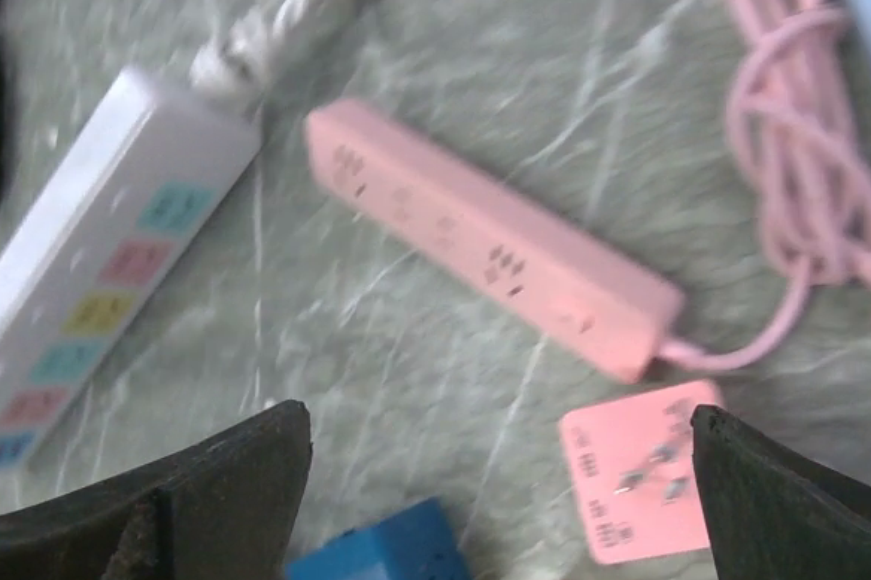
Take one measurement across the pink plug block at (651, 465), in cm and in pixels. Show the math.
Real span ~ 6.0 cm
Edges: (635, 393), (672, 553)
Span in the image = sqrt((672 - 635)**2 + (553 - 393)**2) = 164 px
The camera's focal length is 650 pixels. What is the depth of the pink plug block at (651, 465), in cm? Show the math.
Distance from the camera = focal length * real span / span in the image = 650 * 6.0 / 164 = 23.8 cm
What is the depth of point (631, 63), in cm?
30.6
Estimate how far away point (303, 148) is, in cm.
37.0
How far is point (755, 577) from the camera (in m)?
0.11
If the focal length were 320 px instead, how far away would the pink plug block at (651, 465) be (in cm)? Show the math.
Distance from the camera = focal length * real span / span in the image = 320 * 6.0 / 164 = 11.7 cm
